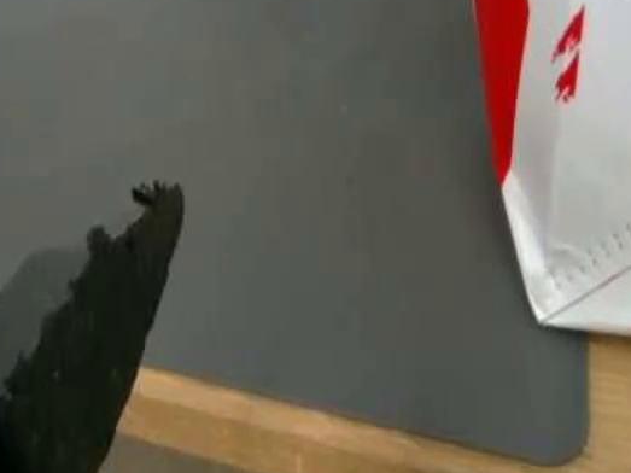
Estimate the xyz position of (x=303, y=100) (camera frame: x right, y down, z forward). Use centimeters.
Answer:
(-0.6, -6.2, 36.1)

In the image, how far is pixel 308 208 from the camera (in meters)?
0.29

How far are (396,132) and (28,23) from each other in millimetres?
329

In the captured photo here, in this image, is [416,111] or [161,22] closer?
[416,111]

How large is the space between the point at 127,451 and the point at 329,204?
1041 millimetres

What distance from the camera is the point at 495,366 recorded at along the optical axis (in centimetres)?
21.6

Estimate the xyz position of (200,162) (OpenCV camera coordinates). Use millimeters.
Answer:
(-61, -30, 329)

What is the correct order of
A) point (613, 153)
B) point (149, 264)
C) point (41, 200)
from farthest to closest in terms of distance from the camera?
point (41, 200) → point (613, 153) → point (149, 264)

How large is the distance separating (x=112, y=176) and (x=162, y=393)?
0.428ft

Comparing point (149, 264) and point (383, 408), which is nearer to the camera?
point (149, 264)

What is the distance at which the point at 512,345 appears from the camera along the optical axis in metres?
0.22

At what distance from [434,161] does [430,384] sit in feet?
0.37

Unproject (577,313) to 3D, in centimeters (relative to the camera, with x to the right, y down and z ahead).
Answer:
(9.9, 2.2, 21.4)

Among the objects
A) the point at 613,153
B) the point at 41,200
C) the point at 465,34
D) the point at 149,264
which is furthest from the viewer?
the point at 465,34

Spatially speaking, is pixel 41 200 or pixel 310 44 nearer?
pixel 41 200

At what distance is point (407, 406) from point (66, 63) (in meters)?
0.34

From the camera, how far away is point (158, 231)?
0.12 m

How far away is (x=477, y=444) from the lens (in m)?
0.20

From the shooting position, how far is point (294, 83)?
0.38m

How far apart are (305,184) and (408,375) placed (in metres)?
0.11

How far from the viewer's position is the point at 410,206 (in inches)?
11.06

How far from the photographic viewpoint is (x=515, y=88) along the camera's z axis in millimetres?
210

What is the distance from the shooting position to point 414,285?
24.7cm
